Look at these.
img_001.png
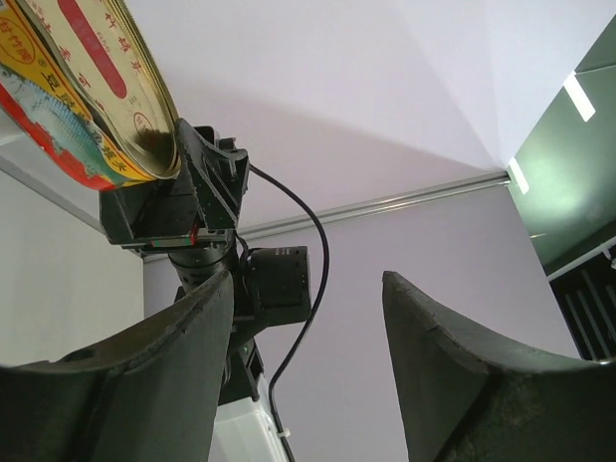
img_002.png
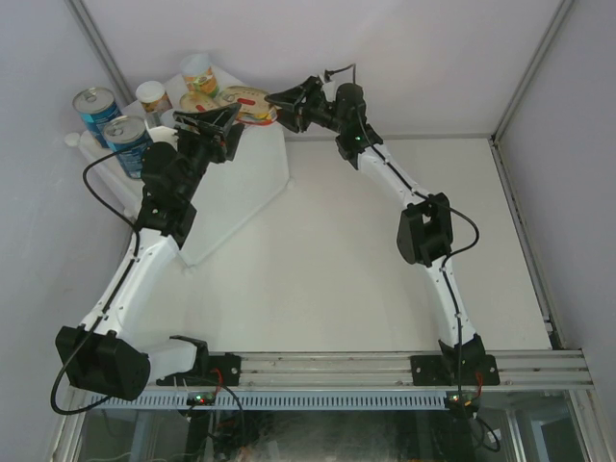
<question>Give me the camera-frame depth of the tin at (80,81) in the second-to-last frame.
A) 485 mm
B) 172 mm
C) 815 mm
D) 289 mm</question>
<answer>B) 172 mm</answer>
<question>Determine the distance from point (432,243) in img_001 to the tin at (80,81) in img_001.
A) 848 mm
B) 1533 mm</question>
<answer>A) 848 mm</answer>
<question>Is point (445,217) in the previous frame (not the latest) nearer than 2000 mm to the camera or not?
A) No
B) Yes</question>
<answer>B) Yes</answer>
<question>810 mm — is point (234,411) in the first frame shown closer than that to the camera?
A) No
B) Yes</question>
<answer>B) Yes</answer>
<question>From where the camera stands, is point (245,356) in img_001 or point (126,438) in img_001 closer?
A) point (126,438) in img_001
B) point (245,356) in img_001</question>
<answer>A) point (126,438) in img_001</answer>
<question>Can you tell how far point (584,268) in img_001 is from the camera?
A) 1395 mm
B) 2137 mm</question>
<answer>B) 2137 mm</answer>
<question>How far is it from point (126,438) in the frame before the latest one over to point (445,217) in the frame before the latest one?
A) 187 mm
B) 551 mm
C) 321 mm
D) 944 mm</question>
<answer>D) 944 mm</answer>
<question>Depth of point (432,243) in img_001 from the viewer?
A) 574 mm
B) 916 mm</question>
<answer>B) 916 mm</answer>
